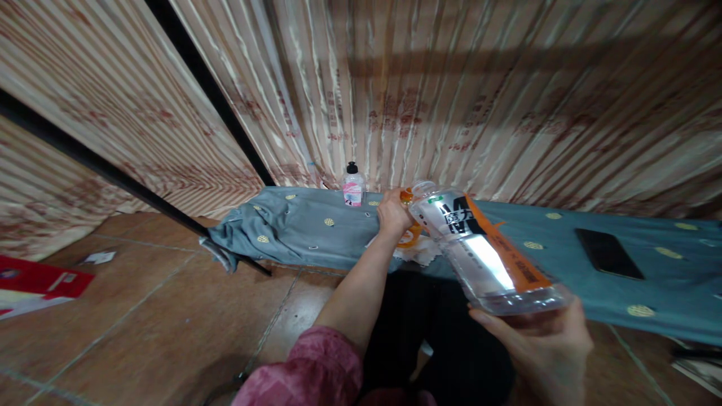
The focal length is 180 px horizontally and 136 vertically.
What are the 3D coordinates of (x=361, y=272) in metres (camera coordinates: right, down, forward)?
(0.009, 0.126, 0.266)

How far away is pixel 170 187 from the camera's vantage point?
166.5 centimetres

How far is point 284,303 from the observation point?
0.754 meters

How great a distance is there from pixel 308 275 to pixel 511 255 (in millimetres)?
852

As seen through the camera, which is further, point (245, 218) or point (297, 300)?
point (297, 300)

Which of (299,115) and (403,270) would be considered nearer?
(403,270)

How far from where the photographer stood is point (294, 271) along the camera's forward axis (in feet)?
2.880

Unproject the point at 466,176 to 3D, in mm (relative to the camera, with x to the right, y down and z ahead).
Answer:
(549, -207, 894)

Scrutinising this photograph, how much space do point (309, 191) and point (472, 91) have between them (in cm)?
74.4

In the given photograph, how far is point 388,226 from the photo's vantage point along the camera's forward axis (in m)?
0.322

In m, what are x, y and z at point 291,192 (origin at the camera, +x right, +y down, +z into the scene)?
(-0.246, -0.076, 0.694)

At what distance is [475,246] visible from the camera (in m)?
0.192

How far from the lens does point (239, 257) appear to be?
2.266 ft

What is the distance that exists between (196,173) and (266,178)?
116.3 centimetres

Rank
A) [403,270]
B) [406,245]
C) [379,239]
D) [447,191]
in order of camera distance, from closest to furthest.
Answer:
1. [447,191]
2. [379,239]
3. [403,270]
4. [406,245]

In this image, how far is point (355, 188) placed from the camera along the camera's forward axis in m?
0.516

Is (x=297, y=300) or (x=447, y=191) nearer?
(x=447, y=191)

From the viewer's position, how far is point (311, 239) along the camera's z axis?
1.640 feet

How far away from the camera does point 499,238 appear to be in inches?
7.63

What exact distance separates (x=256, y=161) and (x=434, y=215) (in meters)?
0.631

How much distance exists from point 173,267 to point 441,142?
153.0 cm

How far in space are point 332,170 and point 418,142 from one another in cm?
47.0

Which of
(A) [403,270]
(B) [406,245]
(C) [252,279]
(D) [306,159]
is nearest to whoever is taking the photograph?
(A) [403,270]
